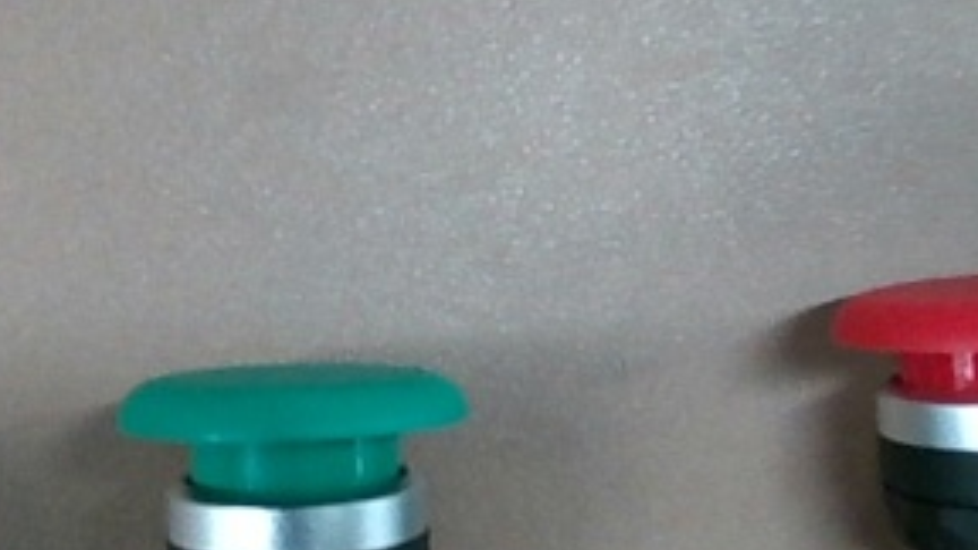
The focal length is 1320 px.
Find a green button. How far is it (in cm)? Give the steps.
Pixel: (276, 432)
Opposite edges: (127, 434), (409, 434)
Size in pixels = 409 - 127 = 282 px
Real size ≈ 3.1 cm
Depth = focal length * real size / size in pixels = 1320 * 3.1 / 282 = 14.5 cm
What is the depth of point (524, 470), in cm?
17.1
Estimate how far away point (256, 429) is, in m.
0.138
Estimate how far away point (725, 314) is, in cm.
17.2
